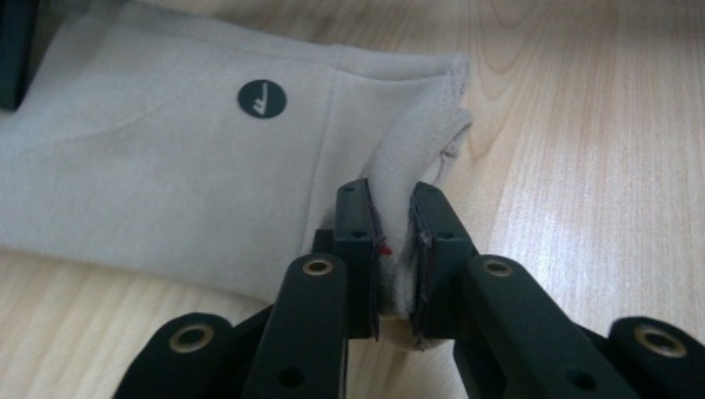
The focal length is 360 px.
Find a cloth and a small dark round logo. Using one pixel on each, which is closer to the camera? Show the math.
Cloth: pixel (170, 183), depth ≈ 12.4 cm
Small dark round logo: pixel (263, 95), depth ≈ 14.5 cm
Compare the depths: 12.4 < 14.5
Closer to the camera: cloth
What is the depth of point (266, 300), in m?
0.101
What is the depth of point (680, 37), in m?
0.154
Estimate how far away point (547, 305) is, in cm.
6.0
